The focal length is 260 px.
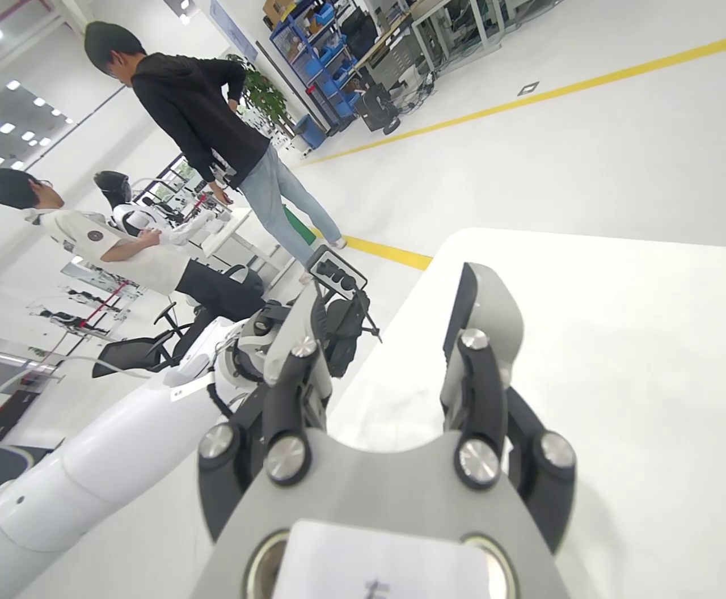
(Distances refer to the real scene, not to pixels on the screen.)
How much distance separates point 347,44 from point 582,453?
5.240 metres

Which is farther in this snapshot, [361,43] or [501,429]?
[361,43]

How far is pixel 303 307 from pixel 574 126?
2024 mm

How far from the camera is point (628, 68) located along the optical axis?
1.501 m

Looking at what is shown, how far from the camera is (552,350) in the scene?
1.043ft

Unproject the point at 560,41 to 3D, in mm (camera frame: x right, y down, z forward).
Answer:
(1482, -2013, 2128)

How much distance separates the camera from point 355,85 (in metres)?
3.741

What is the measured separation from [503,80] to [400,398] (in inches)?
116.93

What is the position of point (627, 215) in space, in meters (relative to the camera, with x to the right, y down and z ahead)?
(1.002, -0.267, 1.043)

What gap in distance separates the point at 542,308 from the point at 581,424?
0.469 feet

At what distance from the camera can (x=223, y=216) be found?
256.8cm

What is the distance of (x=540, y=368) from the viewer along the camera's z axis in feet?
1.028

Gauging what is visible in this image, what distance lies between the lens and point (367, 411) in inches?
16.28

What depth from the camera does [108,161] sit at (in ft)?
15.503

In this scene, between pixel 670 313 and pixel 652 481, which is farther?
pixel 670 313

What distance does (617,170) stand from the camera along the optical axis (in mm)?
1178

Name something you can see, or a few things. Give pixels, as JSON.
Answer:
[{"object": "zip tie", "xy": [374, 330]}]

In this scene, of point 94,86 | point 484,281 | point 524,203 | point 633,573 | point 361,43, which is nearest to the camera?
point 484,281
